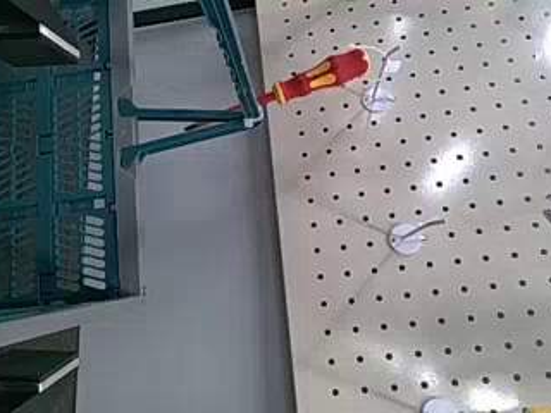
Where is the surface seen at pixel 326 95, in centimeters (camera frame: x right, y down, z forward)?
(6.3, -14.0, 46.9)

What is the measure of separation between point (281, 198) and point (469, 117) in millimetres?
239

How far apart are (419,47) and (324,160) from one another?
0.196 m

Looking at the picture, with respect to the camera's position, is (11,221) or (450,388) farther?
(450,388)

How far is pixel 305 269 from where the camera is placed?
0.411 m

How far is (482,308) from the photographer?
382 mm

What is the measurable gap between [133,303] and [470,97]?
43.2 cm

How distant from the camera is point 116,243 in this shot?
303mm

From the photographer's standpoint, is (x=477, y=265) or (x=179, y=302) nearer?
(x=477, y=265)

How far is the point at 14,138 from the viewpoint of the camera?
328mm

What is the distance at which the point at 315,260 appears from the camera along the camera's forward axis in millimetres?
412

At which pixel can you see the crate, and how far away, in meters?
(73,209), 0.313 meters

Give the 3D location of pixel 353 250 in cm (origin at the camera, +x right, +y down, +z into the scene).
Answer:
(8.6, 4.8, 41.1)

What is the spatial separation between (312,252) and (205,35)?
0.365m

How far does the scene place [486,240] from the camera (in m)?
0.400

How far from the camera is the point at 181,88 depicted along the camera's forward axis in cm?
52.9

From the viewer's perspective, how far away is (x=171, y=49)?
1.805 ft

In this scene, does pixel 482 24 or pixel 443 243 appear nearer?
pixel 443 243
